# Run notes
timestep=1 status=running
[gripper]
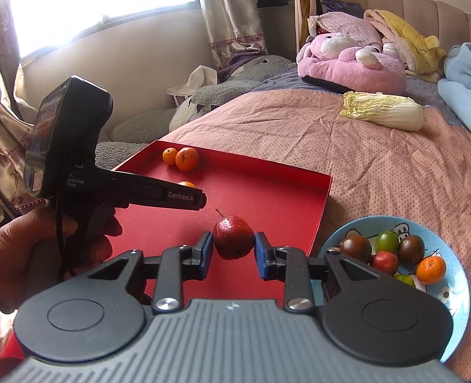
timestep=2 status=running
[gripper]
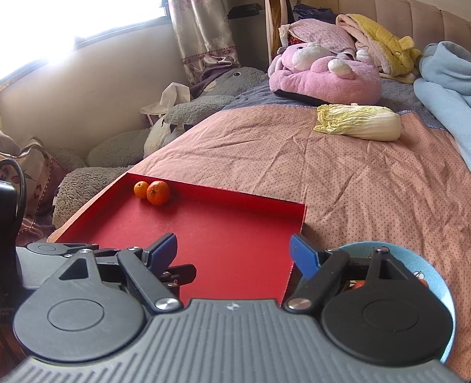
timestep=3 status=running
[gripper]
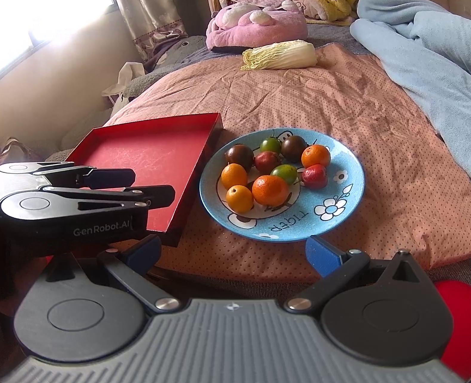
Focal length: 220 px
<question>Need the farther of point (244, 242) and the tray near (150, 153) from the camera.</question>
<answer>the tray near (150, 153)</answer>
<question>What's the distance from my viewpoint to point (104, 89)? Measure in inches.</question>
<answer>around 49.1 inches</answer>
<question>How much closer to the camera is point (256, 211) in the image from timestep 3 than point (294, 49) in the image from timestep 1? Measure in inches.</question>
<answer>55.1 inches</answer>
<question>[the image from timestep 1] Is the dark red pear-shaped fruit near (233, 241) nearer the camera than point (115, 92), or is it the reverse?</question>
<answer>the dark red pear-shaped fruit near (233, 241)</answer>
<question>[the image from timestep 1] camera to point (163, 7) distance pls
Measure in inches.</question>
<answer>around 42.4 inches</answer>
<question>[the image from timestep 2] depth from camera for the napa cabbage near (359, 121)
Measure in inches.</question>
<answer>around 16.4 inches</answer>
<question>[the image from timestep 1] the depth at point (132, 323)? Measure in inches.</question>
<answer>around 1.8 inches</answer>
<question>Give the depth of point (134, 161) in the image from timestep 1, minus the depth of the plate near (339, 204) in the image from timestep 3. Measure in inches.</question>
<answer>5.7 inches</answer>
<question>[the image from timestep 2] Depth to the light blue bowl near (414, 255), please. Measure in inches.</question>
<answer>around 8.1 inches</answer>
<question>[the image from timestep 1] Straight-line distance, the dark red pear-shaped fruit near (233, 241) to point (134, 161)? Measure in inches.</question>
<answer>around 12.8 inches</answer>
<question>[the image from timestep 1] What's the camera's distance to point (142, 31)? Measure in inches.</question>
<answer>around 40.0 inches</answer>
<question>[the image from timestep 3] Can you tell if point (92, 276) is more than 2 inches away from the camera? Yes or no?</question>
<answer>yes</answer>
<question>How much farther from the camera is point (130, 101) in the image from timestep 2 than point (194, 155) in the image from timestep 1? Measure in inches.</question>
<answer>33.5 inches</answer>
